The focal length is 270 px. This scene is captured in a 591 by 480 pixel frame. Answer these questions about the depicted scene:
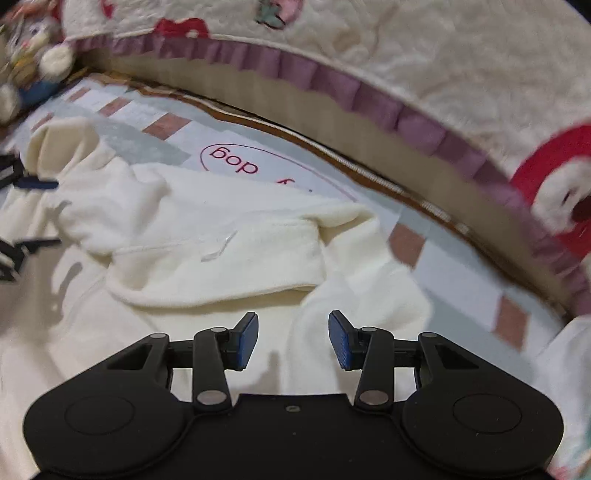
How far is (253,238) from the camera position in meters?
0.253

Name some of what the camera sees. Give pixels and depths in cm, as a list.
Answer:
- cream garment [222,251]: 25.1 cm

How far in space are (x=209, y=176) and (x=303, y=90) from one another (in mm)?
177

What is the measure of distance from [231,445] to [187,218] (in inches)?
11.17

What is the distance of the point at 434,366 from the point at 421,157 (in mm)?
319

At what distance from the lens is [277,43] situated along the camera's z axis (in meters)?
0.291

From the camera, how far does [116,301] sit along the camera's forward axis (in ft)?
0.788

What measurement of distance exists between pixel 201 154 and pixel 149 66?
0.356m

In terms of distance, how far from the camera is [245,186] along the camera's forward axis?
323 mm

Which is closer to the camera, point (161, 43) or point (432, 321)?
point (432, 321)

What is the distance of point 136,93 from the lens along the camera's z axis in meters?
0.473

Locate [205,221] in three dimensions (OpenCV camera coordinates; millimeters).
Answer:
(-95, -36, 293)

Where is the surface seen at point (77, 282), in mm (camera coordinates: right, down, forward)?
(-246, 32, 246)

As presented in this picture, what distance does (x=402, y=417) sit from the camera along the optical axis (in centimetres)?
4.9

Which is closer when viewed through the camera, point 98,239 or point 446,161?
point 98,239

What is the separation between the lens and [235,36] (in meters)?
0.309

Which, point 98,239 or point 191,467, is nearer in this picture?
point 191,467

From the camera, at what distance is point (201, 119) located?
0.416 metres
